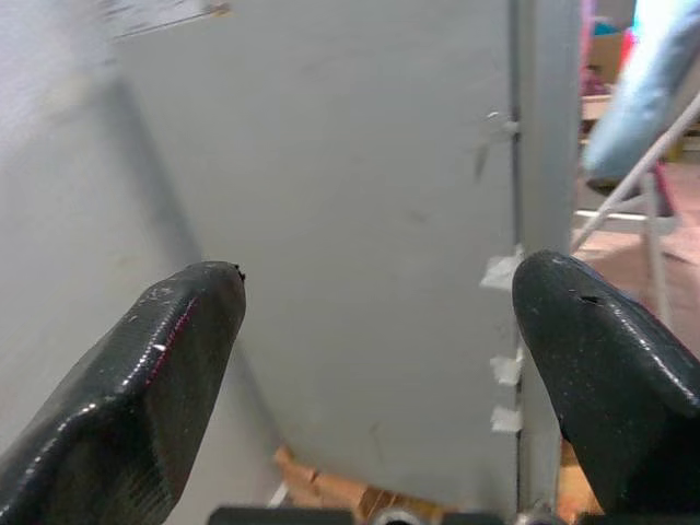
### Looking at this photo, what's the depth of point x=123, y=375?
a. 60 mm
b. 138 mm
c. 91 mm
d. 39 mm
a.

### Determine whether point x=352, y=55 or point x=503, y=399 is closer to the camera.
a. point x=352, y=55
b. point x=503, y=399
a.

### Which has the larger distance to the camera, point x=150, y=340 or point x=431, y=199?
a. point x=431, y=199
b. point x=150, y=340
a.

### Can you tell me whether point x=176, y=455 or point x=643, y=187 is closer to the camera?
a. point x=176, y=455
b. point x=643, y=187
a.

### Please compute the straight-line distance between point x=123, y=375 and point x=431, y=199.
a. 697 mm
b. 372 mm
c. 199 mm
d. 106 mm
b.

